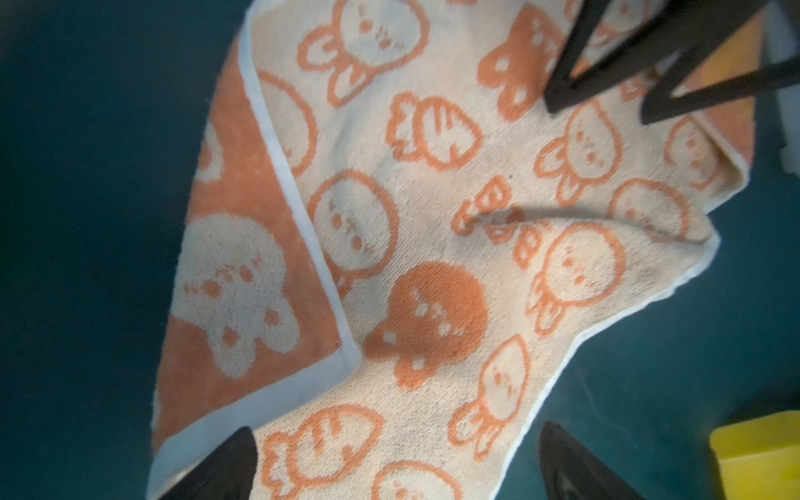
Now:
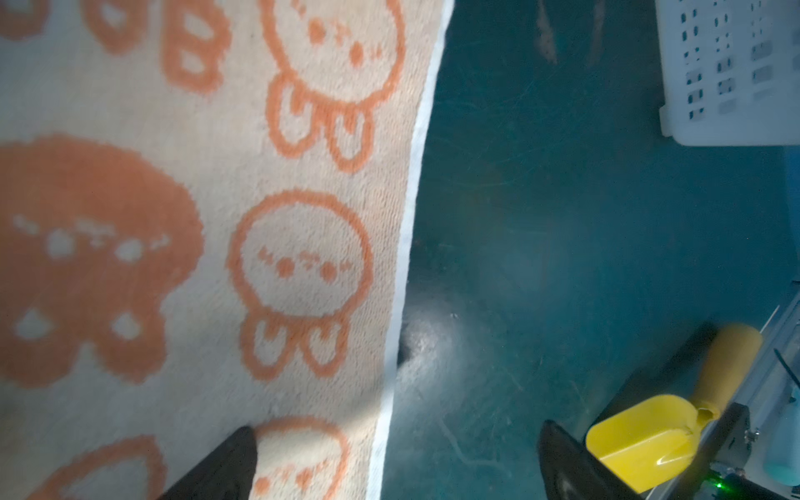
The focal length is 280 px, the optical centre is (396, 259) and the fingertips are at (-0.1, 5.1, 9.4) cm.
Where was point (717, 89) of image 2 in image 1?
out of view
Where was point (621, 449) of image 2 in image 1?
[747, 453]
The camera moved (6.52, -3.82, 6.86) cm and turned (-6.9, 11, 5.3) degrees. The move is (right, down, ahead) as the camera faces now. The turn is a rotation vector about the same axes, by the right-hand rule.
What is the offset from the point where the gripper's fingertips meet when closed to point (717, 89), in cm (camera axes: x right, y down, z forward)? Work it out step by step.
In image 1: out of view, so can't triangulate
Depth ~ 15.5 cm
Right of the camera ~ 17.8 cm
Down from the camera ~ -8.9 cm
Offset = (right, down, depth) - fingertips = (17.8, -8.9, 15.5) - (-0.1, 5.1, 9.4) = (17.9, -14.0, 6.1) cm
Would the fingertips close on that exact spot? no
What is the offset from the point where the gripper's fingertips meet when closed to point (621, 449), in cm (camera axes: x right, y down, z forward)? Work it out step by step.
In image 1: (747, 453)
Lens distortion: small
Corrected for the turn = (747, 453) rotated by (6.9, -11, -5.3) degrees = (631, 355)
Parallax in y = 355 - 449 = -94 px
Pixels from centre = 355 - 259 = 96 px
Depth = (focal length * move down - pixels from centre * move ahead) / parallax = (280 * (-3.82) - 96 * 6.86) / (-94) = (-1069.6 - 658.56) / (-94) = -1728.16 / (-94) = 18.4 cm
Right of the camera ~ 14.8 cm
Down from the camera ~ 11.7 cm
Offset = (right, down, depth) - fingertips = (14.8, 11.7, 18.4) - (-0.1, 5.1, 9.4) = (14.9, 6.6, 9.0) cm
Would the fingertips close on that exact spot? no
